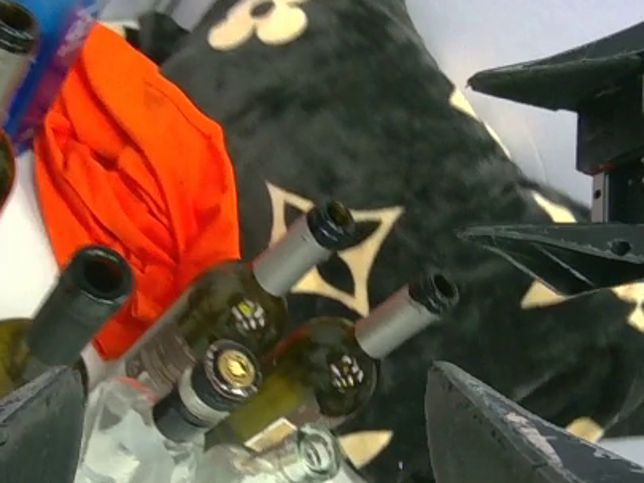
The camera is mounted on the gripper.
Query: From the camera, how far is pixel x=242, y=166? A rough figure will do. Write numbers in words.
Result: sixty-seven centimetres
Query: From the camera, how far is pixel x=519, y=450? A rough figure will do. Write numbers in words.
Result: ten centimetres
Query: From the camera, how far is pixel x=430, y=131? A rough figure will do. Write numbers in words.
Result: sixty-seven centimetres
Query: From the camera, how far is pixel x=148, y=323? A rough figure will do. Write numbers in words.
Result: sixty centimetres
